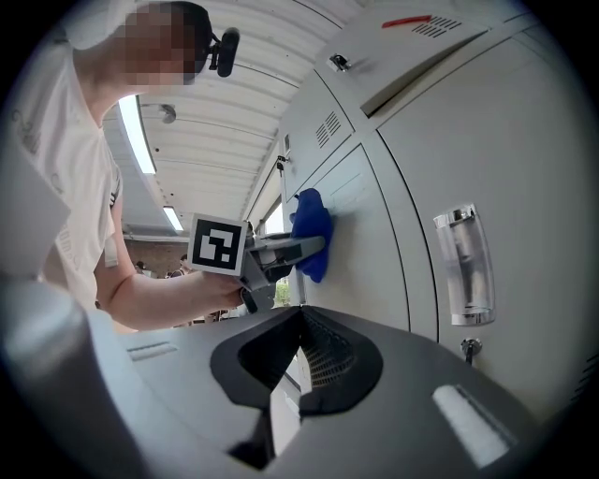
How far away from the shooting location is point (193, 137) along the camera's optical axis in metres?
1.31

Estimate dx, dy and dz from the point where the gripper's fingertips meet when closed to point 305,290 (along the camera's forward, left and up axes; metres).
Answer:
(0.188, -0.016, -0.064)

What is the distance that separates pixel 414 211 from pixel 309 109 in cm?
39.9

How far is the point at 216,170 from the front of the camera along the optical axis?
1.96m

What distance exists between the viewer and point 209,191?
7.807ft

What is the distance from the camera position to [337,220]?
0.739 feet

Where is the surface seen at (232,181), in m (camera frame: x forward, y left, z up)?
(2.273, 1.216, 0.981)

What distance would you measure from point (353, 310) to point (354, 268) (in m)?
0.06

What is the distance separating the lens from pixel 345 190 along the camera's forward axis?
21.2 centimetres

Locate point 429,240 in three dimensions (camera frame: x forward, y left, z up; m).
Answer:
(0.111, -0.125, -0.005)

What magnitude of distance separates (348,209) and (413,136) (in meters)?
0.13

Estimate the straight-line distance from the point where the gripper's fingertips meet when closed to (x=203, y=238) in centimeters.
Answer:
11.7

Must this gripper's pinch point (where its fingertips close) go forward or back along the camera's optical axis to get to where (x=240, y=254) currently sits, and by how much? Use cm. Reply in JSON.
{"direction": "forward", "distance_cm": 4.4}

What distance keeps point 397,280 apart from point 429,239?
55 millimetres

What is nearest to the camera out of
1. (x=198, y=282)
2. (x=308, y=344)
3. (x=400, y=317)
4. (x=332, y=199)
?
(x=308, y=344)

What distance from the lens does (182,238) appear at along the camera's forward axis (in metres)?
3.71

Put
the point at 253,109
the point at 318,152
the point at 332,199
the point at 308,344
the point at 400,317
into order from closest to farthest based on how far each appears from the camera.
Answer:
the point at 308,344, the point at 400,317, the point at 332,199, the point at 318,152, the point at 253,109

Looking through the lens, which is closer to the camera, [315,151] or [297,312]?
[297,312]

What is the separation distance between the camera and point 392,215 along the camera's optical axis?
146 millimetres

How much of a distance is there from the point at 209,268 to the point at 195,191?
118.45 inches

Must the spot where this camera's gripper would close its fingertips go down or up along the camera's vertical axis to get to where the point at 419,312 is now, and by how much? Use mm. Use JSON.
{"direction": "down", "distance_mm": 25}

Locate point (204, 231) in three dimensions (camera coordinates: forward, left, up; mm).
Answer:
(138, 106, 5)

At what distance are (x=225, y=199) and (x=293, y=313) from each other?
320.4 centimetres

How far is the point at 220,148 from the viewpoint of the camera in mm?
1593

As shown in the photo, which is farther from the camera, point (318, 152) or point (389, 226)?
point (318, 152)

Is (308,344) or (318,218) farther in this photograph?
(318,218)

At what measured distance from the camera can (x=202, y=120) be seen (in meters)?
1.14
